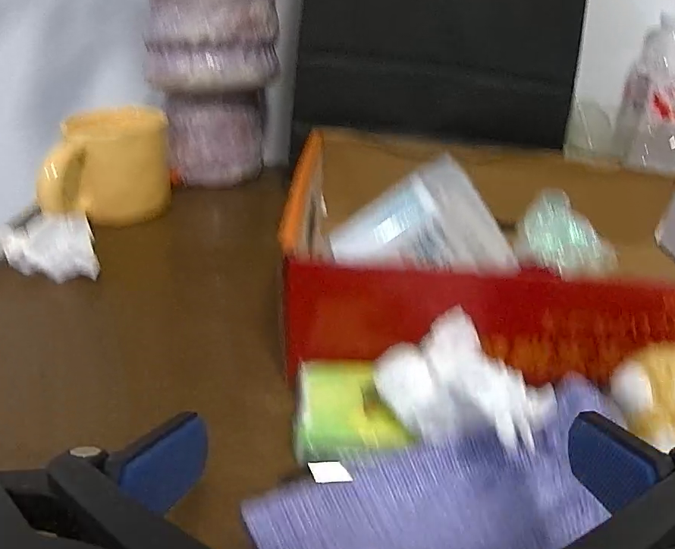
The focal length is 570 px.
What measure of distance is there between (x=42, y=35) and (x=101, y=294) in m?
0.437

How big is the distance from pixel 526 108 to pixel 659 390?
350 mm

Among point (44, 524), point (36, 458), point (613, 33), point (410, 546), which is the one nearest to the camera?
point (44, 524)

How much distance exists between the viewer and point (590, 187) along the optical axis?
44.8cm

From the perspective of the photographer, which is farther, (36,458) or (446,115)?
(446,115)

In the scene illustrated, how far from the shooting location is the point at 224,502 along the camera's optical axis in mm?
207

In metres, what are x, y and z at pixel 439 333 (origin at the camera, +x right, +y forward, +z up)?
(0.044, 0.245, -0.026)

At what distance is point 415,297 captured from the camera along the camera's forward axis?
245mm

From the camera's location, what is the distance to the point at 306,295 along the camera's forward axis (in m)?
0.247

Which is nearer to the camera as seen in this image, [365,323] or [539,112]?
[365,323]

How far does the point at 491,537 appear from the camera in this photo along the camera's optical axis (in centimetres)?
16.3

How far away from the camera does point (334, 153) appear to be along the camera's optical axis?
0.446m

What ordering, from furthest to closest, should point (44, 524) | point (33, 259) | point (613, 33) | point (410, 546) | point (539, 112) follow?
point (613, 33) → point (539, 112) → point (33, 259) → point (410, 546) → point (44, 524)

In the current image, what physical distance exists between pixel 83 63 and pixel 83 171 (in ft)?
0.856

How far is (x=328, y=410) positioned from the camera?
0.229m

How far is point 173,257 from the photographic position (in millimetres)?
394

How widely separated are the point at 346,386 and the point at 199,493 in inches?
3.11

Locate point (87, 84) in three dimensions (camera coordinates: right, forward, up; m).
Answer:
(-0.303, 0.607, 0.225)

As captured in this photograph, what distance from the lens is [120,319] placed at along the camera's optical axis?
1.048ft

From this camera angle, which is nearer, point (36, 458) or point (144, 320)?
point (36, 458)

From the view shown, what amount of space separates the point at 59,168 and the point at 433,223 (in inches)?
11.25

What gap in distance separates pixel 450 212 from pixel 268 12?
323 mm

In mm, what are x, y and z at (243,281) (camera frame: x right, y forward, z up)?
(-62, 369, -4)
